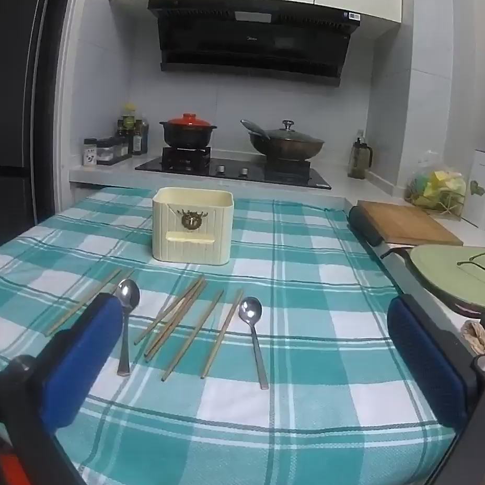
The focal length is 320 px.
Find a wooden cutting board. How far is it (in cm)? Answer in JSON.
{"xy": [408, 226], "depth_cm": 74.1}
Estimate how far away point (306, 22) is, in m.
1.205
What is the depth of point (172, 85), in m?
1.545
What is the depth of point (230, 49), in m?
1.354
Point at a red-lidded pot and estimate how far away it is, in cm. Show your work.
Location: (187, 131)
Edges: (163, 129), (211, 132)
Size in pixels = √((211 − 163)² + (132 − 129)²) = 48 px
Actual size ≈ 20.2 cm
Distance from the camera = focal length × actual size / size in pixels = 320 × 20.2 / 48 = 134.7 cm
